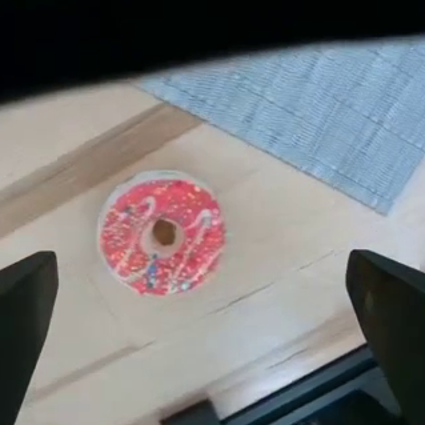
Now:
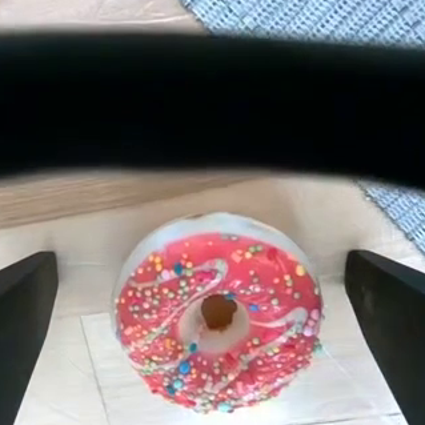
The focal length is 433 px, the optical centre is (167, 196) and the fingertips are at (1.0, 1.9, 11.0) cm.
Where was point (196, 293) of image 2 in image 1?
[142, 221]
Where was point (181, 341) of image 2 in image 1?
[146, 254]
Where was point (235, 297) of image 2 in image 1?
[167, 217]
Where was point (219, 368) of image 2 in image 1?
[173, 263]
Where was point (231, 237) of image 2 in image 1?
[151, 182]
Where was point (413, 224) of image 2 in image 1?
[266, 140]
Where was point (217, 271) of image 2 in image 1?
[149, 203]
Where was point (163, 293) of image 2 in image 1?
[123, 227]
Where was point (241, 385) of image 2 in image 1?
[190, 268]
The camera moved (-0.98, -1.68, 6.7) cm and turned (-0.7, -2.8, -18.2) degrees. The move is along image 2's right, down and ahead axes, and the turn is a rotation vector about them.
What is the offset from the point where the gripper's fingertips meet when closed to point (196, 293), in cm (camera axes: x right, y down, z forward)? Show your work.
In image 1: (142, 221)
Lens distortion: small
Corrected for the turn = (142, 221) rotated by (0.7, 2.8, 18.2) degrees = (157, 210)
Parallax in y = 210 - 293 = -83 px
Pixels from centre = 210 - 196 = 14 px
Depth = (focal length * move down - pixels from centre * move ahead) / parallax = (433 * (-1.68) - 14 * 6.7) / (-83) = (-727.44 - 93.8) / (-83) = -821.24 / (-83) = 9.9 cm
Right of the camera = (x - centre x) * depth / focal length = (196 - 167) * 9.9 / 433 = 0.7 cm
Down from the camera = (y - centre y) * depth / focal length = (293 - 196) * 9.9 / 433 = 2.2 cm
Offset = (right, down, depth) - fingertips = (0.7, 2.2, 9.9) - (1.0, 1.9, 11.0) = (-0.3, 0.3, -1.1) cm
Between the fingers? yes
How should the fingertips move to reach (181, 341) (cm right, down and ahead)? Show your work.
In image 1: (146, 254)
Lens distortion: small
Corrected for the turn = (146, 254) rotated by (0.7, 2.8, 18.2) degrees = (151, 242)
Parallax in y = 242 - 341 = -99 px
Pixels from centre = 242 - 196 = 46 px
Depth = (focal length * move down - pixels from centre * move ahead) / parallax = (433 * (-1.68) - 46 * 6.7) / (-99) = (-727.44 - 308.2) / (-99) = -1035.64 / (-99) = 10.5 cm
Right of the camera = (x - centre x) * depth / focal length = (181 - 167) * 10.5 / 433 = 0.3 cm
Down from the camera = (y - centre y) * depth / focal length = (341 - 196) * 10.5 / 433 = 3.5 cm
Offset = (right, down, depth) - fingertips = (0.3, 3.5, 10.5) - (1.0, 1.9, 11.0) = (-0.7, 1.6, -0.5) cm
Between the fingers? maybe
